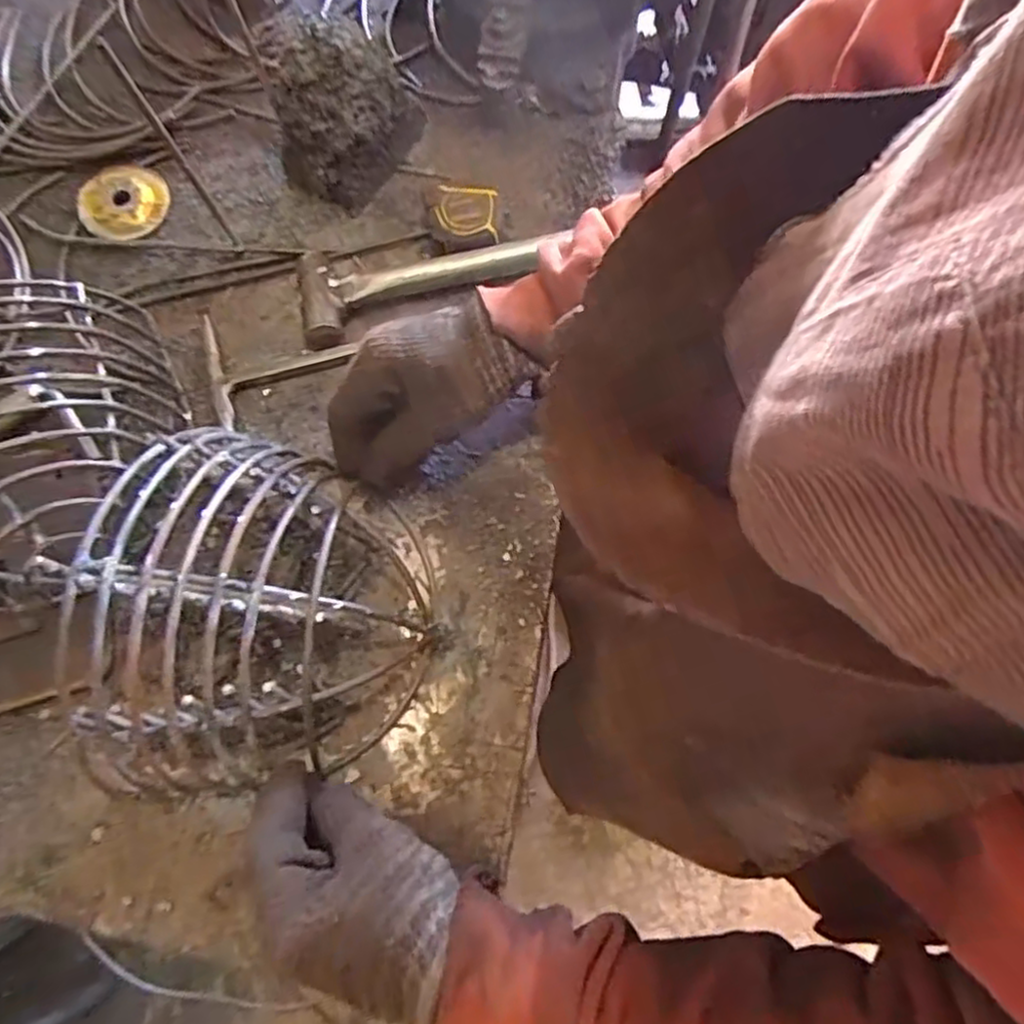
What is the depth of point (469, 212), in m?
0.536
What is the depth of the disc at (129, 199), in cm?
58.0
